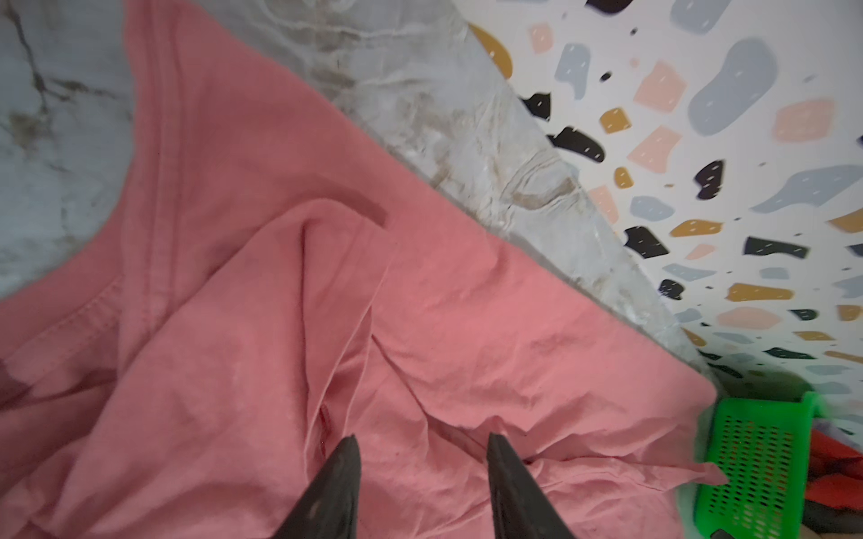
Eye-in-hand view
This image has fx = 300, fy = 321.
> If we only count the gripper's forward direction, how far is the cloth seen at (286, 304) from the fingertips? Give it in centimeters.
6.9 cm.
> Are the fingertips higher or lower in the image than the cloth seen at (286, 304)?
Lower.
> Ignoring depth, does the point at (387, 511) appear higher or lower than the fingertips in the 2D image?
Lower.
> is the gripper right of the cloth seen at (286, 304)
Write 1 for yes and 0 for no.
1
